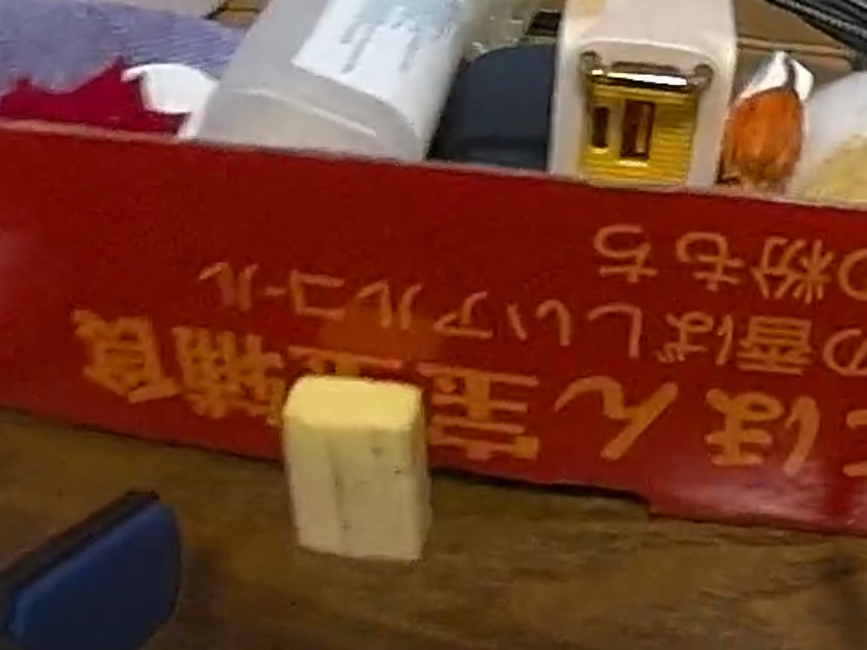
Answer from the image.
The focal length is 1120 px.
Question: If the picture were mirrored vertically, on which side of the small yellow block near <358, 467> would the white charger show up, right or left?
Answer: Right.

Question: A pointer held at the white charger should indicate the small yellow block near <358, 467>. Which way in the image does it aim horizontally, left or right?
Answer: Left.

